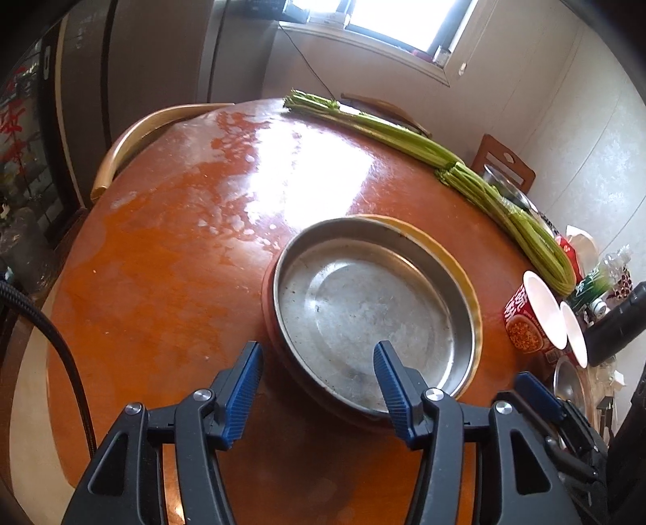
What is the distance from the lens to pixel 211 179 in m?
0.230

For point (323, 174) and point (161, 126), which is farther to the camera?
point (161, 126)

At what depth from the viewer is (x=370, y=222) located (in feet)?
0.565

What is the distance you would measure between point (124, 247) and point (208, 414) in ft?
0.552

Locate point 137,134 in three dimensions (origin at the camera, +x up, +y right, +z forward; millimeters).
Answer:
(299, -370, 329)

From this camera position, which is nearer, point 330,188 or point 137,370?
point 137,370

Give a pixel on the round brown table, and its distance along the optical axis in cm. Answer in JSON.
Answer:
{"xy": [161, 259], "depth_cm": 16.2}

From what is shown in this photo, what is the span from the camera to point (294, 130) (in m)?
0.363

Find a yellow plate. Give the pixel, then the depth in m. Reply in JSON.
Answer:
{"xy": [464, 274], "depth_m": 0.166}

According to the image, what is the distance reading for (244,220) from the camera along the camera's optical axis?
0.209 metres

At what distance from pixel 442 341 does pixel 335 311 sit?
0.248 feet

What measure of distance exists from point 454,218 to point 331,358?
33.4 cm

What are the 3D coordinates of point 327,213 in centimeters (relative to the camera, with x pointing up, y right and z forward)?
(7.1, 0.7, 24.9)

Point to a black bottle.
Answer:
(613,318)

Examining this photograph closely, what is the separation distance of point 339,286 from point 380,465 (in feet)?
0.403

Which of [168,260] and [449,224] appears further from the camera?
[449,224]

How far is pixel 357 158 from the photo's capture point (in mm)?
358

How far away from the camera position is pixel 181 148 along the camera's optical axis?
25.3 centimetres

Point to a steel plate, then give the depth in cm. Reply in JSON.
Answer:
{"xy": [371, 307], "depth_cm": 15.4}

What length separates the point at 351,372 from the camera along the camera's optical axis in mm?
126

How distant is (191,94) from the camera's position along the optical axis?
1.691 feet

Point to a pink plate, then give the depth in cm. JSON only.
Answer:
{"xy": [268, 307], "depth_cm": 11.6}
